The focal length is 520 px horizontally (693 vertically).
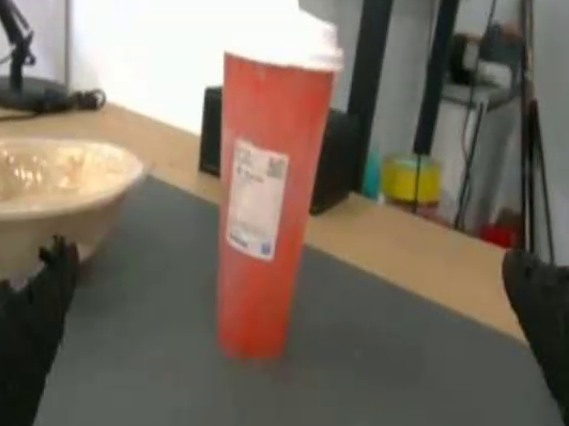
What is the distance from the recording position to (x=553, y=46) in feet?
8.240

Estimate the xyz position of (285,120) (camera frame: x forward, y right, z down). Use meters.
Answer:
(0.342, -0.001, -0.045)

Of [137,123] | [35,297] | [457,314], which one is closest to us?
[35,297]

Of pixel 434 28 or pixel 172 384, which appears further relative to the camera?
pixel 434 28

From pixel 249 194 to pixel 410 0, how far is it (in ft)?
3.164

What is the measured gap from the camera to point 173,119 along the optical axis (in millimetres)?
992

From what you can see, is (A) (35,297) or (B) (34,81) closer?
(A) (35,297)

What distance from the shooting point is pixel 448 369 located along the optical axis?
439 millimetres

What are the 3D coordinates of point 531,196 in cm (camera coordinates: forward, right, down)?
(249.7, 113.6, -5.2)

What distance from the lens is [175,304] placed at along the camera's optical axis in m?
0.439

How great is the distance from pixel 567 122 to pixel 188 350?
2.581m

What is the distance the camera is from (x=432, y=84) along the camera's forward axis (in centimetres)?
140.6

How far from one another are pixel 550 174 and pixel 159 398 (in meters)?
2.641

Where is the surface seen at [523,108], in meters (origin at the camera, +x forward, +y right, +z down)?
(2.417, 1.058, -0.346)

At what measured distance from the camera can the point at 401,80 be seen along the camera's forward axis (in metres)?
1.290

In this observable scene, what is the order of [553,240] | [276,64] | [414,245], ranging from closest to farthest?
[276,64], [414,245], [553,240]

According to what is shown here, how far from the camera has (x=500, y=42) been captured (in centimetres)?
230.7

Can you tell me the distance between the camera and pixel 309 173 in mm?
373

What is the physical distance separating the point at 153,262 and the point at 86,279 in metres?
0.067

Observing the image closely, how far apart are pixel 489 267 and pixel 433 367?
0.786 feet

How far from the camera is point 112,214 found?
18.00 inches

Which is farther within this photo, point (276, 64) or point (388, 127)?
point (388, 127)

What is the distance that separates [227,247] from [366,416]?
135 millimetres
